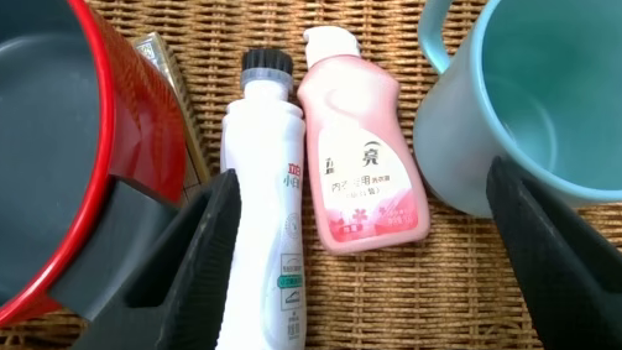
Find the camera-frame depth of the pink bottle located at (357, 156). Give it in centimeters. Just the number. 18.4
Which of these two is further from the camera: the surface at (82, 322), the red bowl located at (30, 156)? surface at (82, 322)
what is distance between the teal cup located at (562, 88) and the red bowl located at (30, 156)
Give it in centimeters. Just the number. 23.7
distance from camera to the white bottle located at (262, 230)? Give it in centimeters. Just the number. 17.9
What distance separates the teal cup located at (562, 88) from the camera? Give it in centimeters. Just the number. 17.4
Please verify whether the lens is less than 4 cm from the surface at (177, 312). nope
